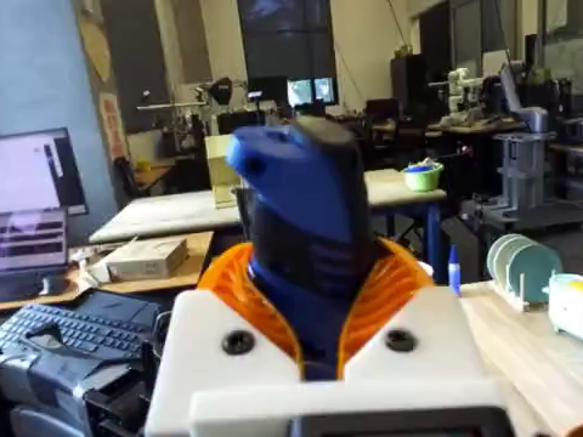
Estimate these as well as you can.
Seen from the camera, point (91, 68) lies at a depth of ten feet.
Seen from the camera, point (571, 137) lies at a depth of thirteen feet.
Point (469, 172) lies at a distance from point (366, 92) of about eight feet.
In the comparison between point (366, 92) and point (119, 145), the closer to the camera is point (119, 145).
